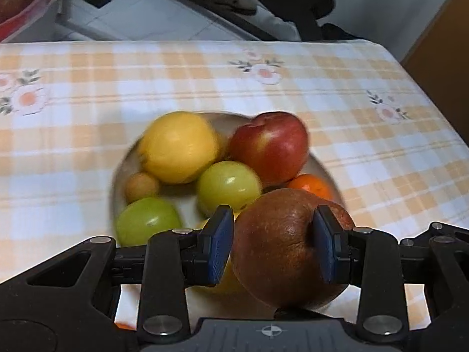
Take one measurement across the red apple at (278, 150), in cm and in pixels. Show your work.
Physical size ≈ 5.8 cm
Endpoints: (246, 123), (301, 169)
Apparent size = √((301 − 246)² + (169 − 123)²) = 72 px
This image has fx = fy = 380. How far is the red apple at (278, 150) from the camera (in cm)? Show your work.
Distance = focal length × physical size / apparent size = 380 × 5.8 / 72 = 30.6 cm
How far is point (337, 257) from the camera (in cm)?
10.5
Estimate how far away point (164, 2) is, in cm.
131.3
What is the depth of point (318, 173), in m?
0.34
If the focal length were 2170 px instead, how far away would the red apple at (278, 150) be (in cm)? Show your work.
Distance = focal length × physical size / apparent size = 2170 × 5.8 / 72 = 174.8 cm
